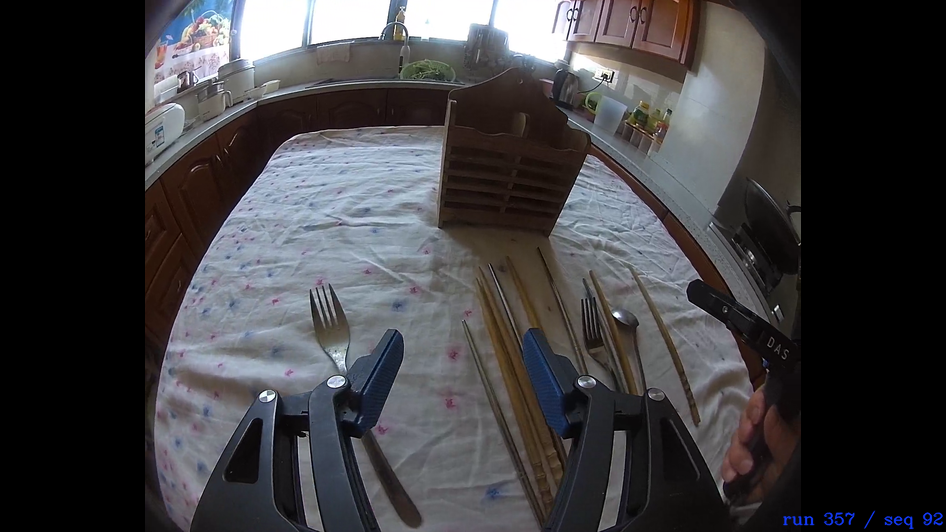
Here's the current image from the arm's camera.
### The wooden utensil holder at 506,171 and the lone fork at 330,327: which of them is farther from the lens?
wooden utensil holder

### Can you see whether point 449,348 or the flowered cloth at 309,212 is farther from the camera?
flowered cloth at 309,212

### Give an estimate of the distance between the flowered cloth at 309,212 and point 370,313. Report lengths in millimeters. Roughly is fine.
168

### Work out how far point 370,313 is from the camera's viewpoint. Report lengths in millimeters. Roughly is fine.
192

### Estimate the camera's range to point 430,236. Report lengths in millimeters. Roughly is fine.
262

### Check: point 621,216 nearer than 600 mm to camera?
yep

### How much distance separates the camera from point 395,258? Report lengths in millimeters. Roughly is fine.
235

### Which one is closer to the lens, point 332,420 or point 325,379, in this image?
point 332,420

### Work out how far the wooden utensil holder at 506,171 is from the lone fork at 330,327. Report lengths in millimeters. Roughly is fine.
214

